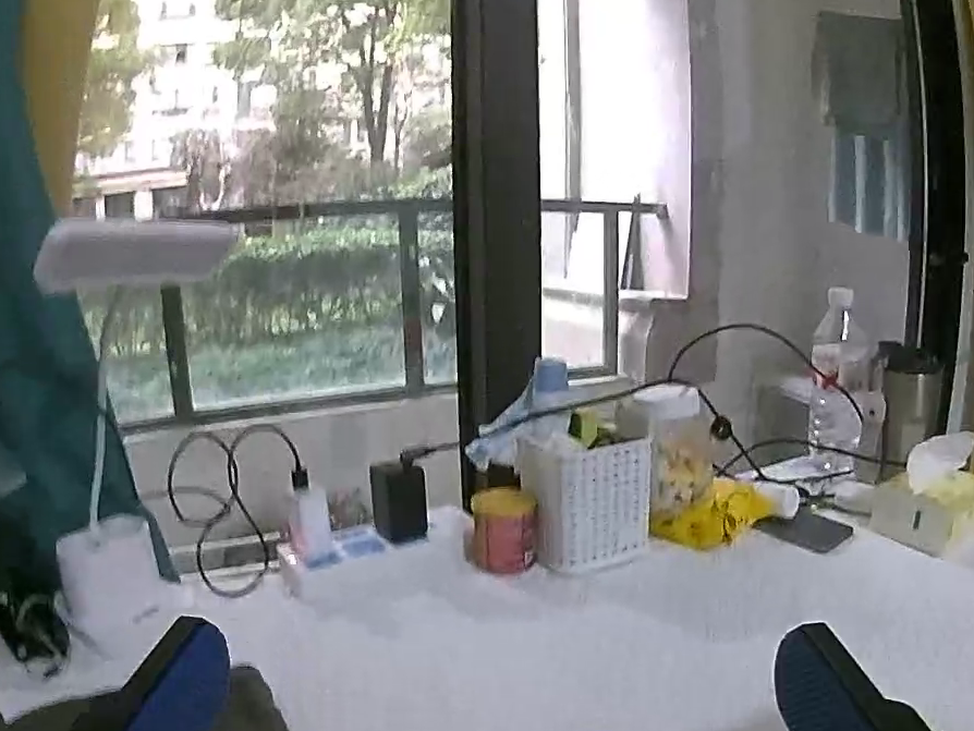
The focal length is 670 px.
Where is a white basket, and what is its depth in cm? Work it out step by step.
Position in the image: (595, 498)
Opposite edges: (538, 507), (649, 505)
Apparent size = √((649 - 538)² + (507 - 505)²) = 111 px
True size ≈ 9.1 cm
Distance from the camera = focal length · true size / apparent size = 670 · 9.1 / 111 = 54.9 cm
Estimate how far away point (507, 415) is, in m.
0.578
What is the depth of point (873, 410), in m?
0.572
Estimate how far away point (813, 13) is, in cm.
66.1
